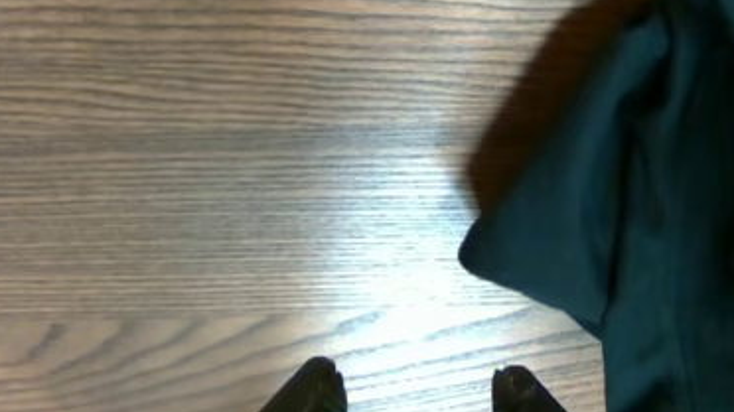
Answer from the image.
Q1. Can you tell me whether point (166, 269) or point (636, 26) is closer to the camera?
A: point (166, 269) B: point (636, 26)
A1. B

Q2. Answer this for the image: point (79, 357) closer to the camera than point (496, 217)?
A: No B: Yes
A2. A

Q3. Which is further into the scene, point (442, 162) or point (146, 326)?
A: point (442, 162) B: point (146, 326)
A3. B

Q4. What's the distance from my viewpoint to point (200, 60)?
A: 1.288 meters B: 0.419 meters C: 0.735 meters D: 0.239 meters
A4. D

